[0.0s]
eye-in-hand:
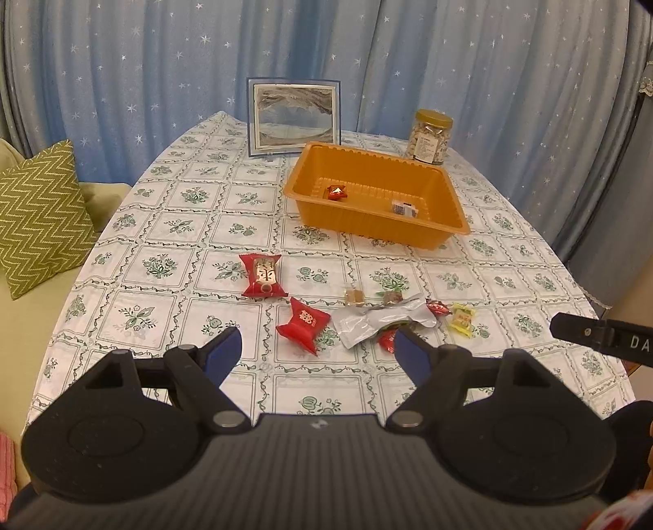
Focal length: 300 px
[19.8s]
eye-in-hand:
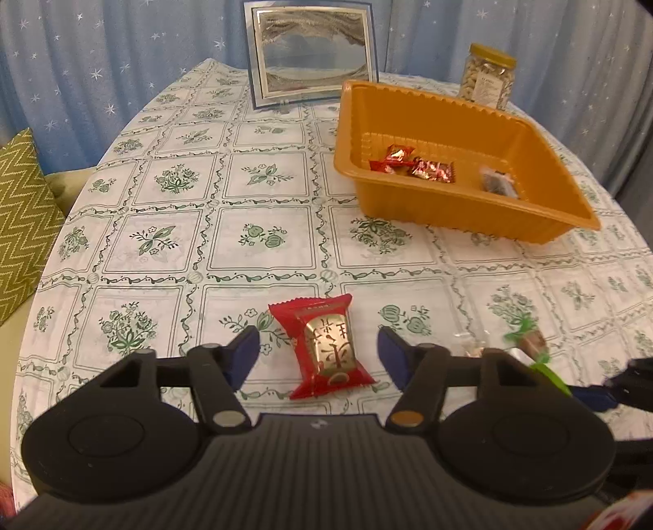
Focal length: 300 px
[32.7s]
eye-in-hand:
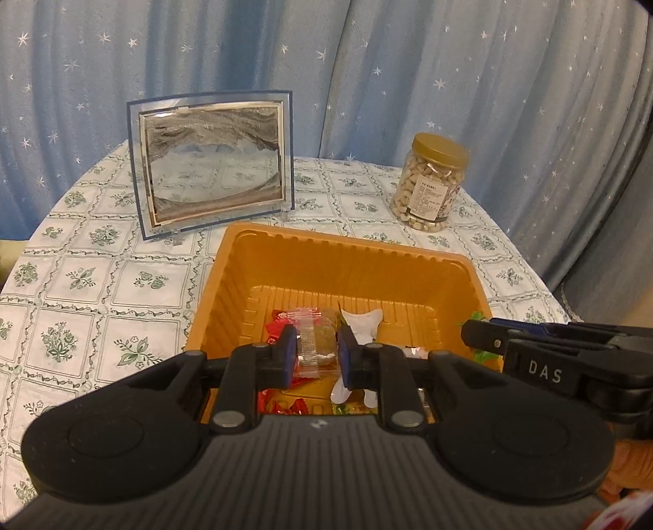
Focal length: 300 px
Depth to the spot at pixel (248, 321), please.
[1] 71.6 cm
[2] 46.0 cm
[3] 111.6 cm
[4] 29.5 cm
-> 4
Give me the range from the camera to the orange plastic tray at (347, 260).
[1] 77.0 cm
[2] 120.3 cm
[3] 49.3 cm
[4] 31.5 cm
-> 4
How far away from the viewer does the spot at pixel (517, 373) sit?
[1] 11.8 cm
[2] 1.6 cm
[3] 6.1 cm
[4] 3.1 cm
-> 1
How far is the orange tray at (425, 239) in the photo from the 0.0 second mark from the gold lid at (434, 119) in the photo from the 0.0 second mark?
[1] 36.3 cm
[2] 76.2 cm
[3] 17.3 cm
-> 1
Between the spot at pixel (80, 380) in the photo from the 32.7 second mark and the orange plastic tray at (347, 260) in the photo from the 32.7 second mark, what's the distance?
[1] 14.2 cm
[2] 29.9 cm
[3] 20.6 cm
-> 2
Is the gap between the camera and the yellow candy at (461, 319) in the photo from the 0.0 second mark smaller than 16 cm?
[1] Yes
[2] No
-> 2
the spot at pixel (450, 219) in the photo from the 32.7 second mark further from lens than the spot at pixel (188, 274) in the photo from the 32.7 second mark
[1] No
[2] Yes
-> 2
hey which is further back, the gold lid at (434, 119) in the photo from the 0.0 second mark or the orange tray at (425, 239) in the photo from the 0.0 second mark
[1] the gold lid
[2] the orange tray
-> 1
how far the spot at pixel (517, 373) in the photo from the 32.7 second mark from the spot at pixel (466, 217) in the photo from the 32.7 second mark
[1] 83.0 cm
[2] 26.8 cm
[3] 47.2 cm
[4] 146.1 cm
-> 3
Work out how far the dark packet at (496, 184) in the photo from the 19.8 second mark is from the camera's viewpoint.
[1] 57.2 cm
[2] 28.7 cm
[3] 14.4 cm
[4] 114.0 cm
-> 2
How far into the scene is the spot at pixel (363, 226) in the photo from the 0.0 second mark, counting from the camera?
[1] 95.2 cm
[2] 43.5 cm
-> 2
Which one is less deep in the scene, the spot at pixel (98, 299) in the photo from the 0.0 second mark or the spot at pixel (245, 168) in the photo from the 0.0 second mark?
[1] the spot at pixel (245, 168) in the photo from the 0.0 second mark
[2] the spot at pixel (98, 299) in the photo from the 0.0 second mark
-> 2
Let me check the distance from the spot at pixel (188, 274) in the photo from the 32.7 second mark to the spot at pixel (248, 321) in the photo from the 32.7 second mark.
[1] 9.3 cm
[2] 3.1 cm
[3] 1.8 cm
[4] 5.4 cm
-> 1
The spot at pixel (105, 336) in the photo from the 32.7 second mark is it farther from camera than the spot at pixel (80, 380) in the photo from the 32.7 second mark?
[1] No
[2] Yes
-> 2
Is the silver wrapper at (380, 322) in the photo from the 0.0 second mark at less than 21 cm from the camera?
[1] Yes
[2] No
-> 2
